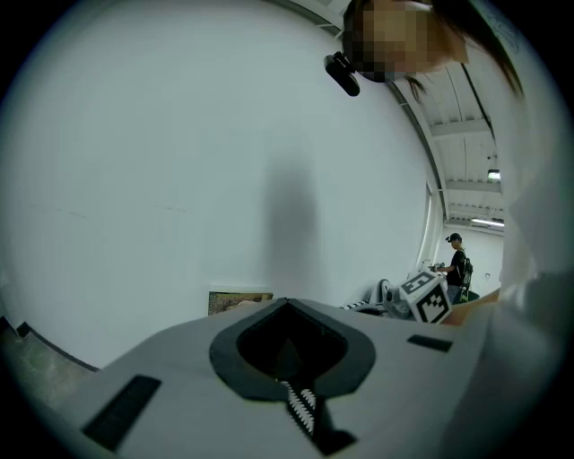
estimated depth of the surface at (x=206, y=266) ... 38.1 cm.
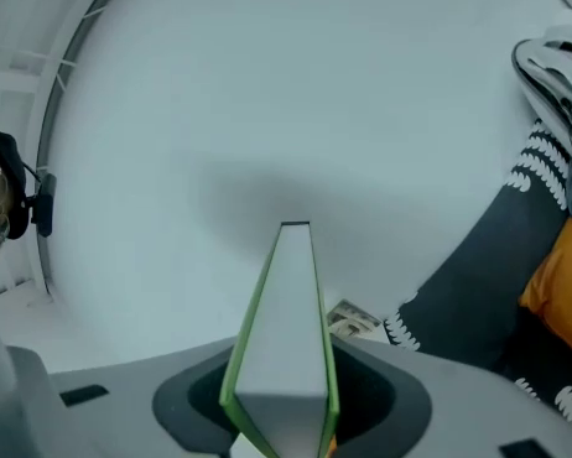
estimated depth of the surface at (x=129, y=198) ... 54.6 cm.
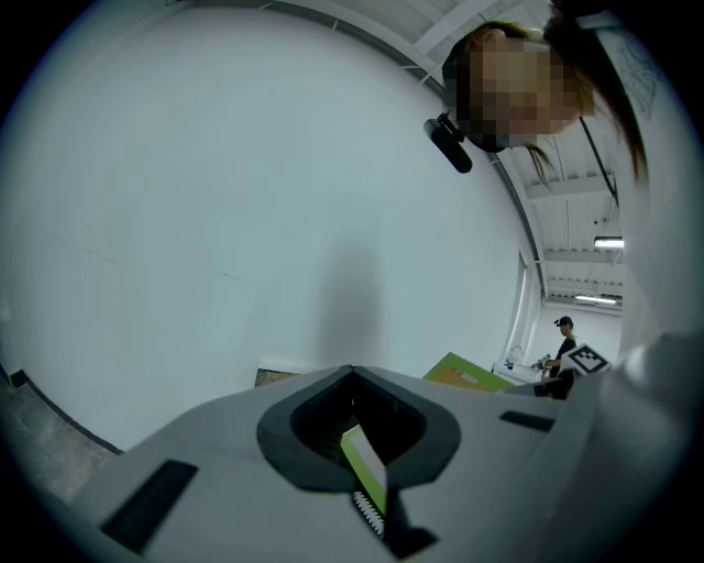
estimated depth of the surface at (x=494, y=202) ... 105.9 cm.
